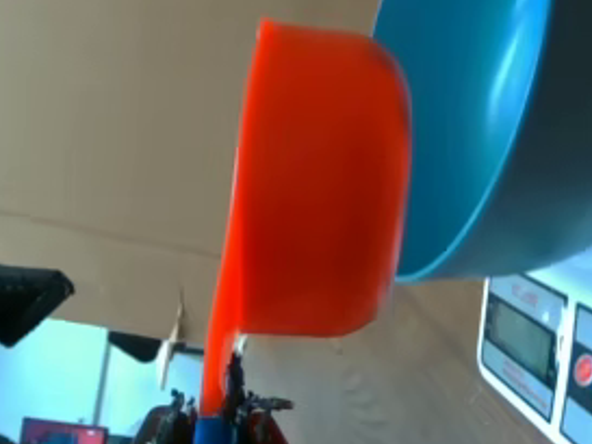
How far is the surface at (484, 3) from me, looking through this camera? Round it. 33 centimeters
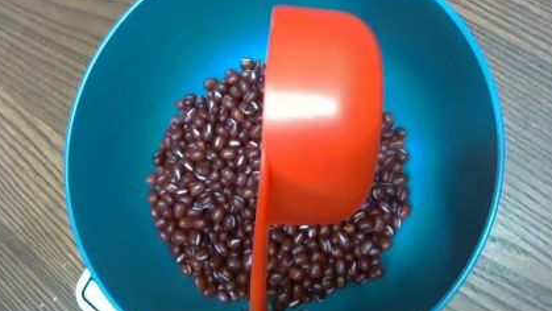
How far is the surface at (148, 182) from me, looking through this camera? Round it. 21 centimeters
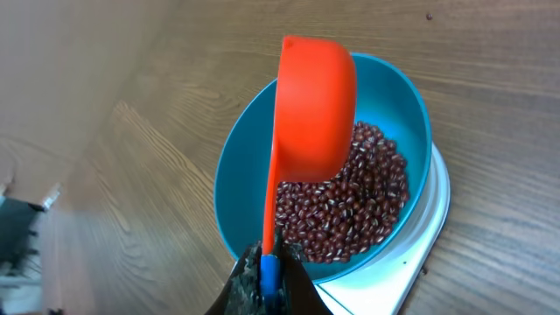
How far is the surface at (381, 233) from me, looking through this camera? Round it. 20 centimeters
